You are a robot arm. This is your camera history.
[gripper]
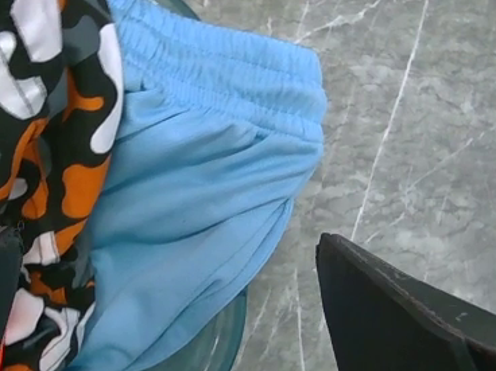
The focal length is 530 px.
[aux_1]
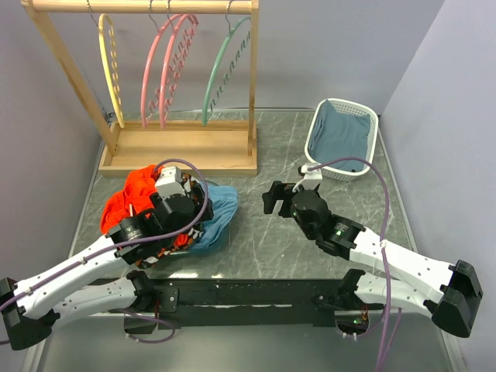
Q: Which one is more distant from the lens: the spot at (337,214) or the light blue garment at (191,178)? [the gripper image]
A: the spot at (337,214)
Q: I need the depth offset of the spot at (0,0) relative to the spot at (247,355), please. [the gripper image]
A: -0.216m
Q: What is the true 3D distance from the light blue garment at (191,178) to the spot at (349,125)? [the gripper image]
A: 0.196m
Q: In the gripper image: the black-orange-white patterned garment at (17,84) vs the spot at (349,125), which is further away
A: the spot at (349,125)
